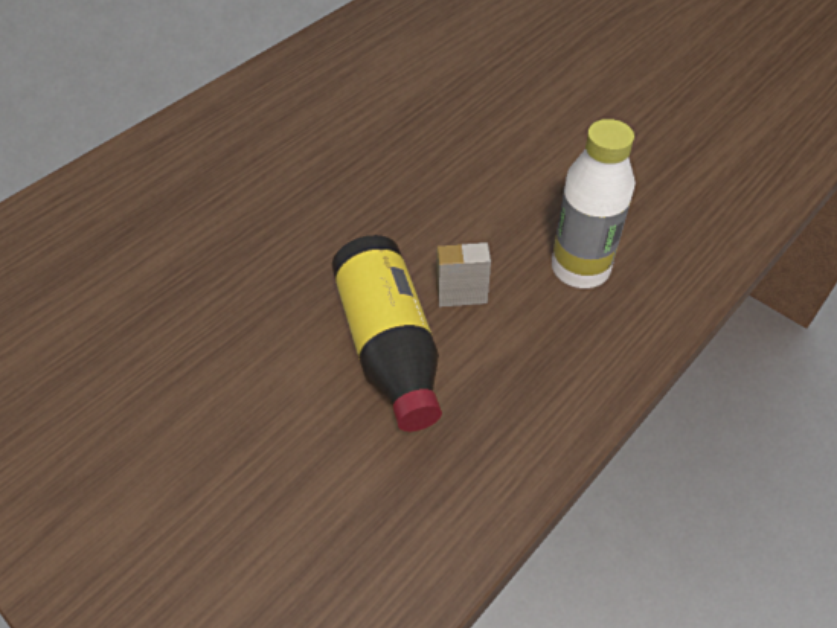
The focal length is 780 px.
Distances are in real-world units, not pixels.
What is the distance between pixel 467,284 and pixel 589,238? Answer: 3.7 inches
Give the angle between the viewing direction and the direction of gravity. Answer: 36 deg
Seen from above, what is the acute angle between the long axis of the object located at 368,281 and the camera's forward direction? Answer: 15 deg
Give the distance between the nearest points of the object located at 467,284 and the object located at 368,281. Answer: 0.7 inches
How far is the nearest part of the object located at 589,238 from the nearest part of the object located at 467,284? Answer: 2.3 inches
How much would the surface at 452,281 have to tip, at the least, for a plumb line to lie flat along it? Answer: 0 deg
